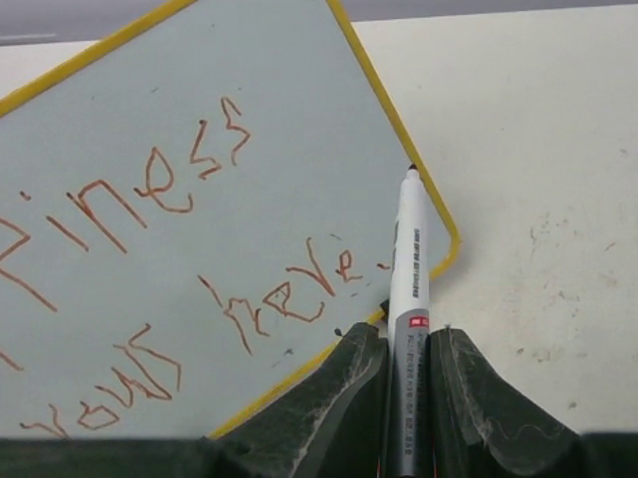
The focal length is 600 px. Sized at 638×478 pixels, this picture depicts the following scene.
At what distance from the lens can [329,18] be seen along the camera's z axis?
12.37 inches

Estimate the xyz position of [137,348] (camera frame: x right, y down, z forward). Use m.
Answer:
(-0.096, 0.060, 0.337)

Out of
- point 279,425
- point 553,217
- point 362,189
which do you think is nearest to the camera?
point 279,425

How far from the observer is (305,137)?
1.079ft

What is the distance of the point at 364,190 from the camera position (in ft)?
1.143

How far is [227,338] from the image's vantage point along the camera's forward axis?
351 mm

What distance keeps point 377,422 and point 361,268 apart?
25.7 cm

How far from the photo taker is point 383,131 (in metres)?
0.341

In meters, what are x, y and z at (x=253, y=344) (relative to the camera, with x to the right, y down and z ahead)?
(-0.037, 0.062, 0.357)

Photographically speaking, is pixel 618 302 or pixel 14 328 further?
pixel 618 302

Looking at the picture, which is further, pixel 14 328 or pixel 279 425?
pixel 14 328

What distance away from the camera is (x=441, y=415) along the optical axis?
9.7 cm

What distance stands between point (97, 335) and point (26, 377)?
40 millimetres

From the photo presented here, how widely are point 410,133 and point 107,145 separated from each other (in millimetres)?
255

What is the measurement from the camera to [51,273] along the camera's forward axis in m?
0.315

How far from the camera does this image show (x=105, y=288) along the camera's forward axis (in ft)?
1.062

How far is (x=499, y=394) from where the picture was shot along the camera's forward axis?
0.296ft

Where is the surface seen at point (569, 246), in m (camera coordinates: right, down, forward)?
(0.170, 0.005, 0.383)

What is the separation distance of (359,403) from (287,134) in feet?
0.816

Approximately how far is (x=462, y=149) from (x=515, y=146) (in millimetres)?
42

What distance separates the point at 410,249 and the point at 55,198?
20.6 cm

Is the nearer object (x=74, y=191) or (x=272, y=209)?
(x=74, y=191)

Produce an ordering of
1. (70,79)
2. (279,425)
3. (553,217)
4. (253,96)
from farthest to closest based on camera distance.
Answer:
(553,217), (253,96), (70,79), (279,425)
